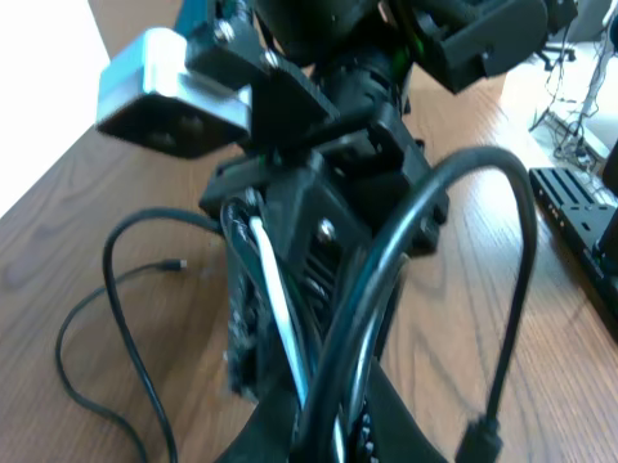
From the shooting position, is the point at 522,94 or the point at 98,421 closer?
the point at 98,421

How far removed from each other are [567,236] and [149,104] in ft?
1.666

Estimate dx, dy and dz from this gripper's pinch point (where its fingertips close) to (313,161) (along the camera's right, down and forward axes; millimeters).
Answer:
(-3, -60, 60)

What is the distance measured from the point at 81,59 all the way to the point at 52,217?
0.360 m

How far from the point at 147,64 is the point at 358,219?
0.091 m

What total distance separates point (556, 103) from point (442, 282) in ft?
9.585

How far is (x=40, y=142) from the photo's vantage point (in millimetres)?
675

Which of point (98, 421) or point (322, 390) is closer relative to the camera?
point (322, 390)

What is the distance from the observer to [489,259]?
0.477 m

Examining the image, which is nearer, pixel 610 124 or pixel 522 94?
pixel 610 124

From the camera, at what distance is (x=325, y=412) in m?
0.067

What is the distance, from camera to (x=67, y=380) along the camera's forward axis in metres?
0.388

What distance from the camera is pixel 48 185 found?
0.653 metres

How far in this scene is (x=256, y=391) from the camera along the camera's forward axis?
0.147 meters

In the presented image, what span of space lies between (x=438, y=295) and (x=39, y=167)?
626mm

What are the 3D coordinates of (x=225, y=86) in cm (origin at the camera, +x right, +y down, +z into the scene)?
(-2.7, -4.7, 13.7)

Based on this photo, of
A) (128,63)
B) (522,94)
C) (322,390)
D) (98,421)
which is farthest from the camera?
(522,94)

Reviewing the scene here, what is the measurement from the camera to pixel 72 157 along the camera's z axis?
719mm

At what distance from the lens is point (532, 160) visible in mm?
641

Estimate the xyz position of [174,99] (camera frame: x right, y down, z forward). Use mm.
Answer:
(-40, -39, 126)

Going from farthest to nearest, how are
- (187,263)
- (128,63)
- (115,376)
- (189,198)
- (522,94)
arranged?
1. (522,94)
2. (189,198)
3. (187,263)
4. (115,376)
5. (128,63)

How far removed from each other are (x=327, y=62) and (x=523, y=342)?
12.86 inches

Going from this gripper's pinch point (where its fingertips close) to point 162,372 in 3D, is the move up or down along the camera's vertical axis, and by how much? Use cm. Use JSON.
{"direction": "down", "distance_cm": 9.5}

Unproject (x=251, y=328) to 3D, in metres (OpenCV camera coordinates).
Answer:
(-0.020, 0.035, 0.153)

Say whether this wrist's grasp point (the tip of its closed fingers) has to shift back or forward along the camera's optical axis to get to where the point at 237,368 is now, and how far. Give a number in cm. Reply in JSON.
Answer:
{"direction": "forward", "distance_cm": 5.5}

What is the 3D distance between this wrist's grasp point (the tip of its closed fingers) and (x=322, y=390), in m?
0.028

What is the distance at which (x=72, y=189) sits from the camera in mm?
640
